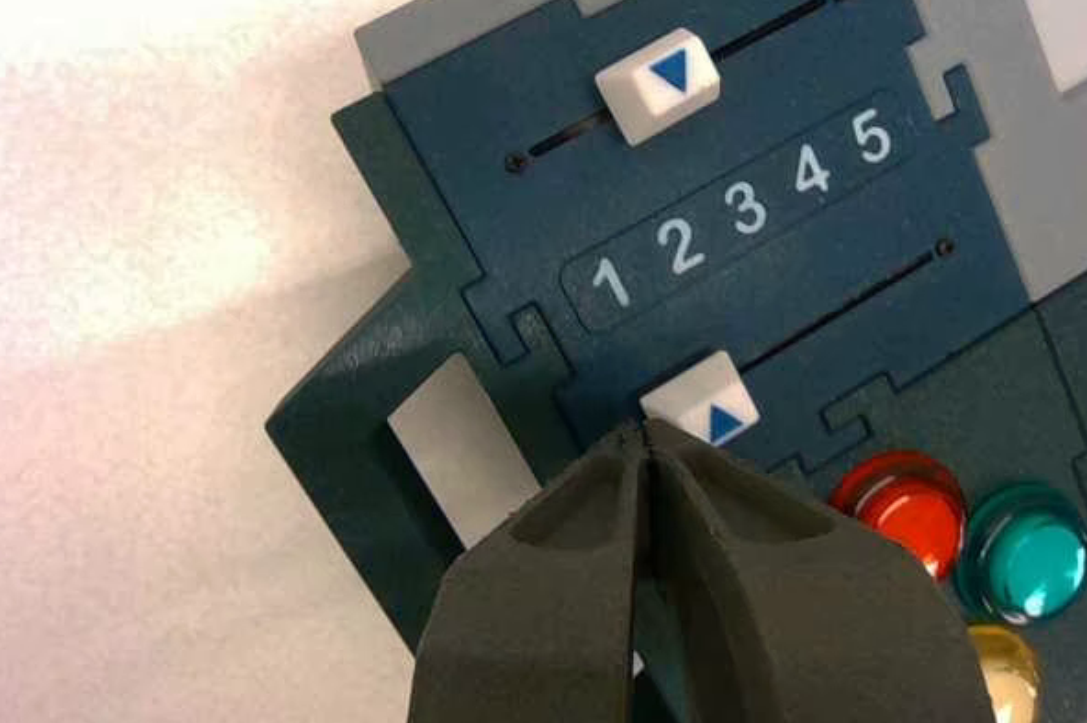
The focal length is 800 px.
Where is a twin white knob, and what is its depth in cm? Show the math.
Position in the image: (658, 85)
Opposite edges: (611, 112), (711, 57)
Apparent span = sqrt((711 - 611)**2 + (112 - 57)**2) = 114 px
Physical span ~ 1.9 cm
Depth = focal length * physical span / apparent span = 800 * 1.9 / 114 = 13.3 cm
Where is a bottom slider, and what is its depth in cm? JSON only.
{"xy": [704, 399], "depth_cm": 15.1}
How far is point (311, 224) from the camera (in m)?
0.22
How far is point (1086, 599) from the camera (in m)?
0.18
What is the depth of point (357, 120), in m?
0.14
